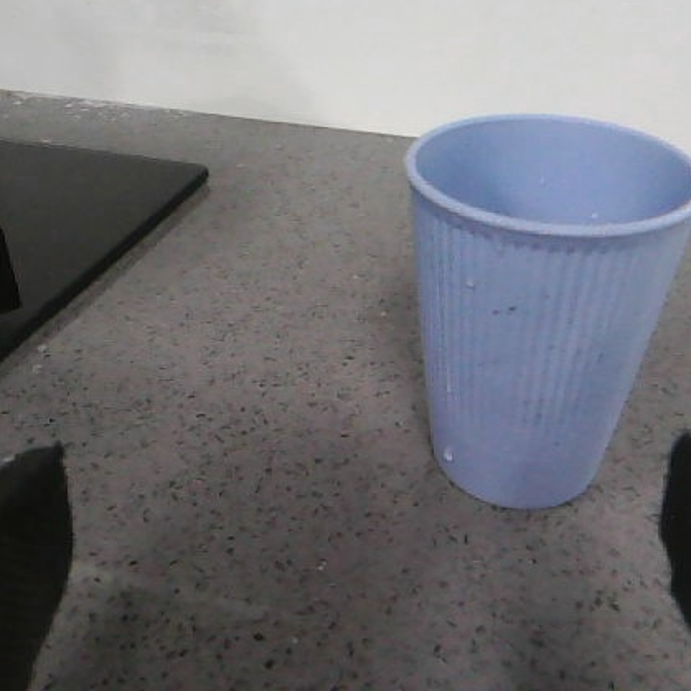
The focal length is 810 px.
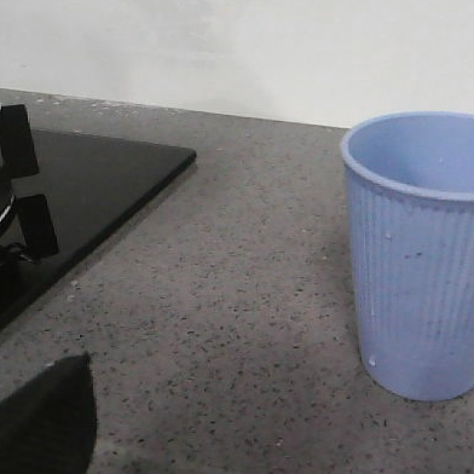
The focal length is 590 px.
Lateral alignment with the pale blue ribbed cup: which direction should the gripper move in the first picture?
Right.
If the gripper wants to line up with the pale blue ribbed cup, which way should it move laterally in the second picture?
Right.
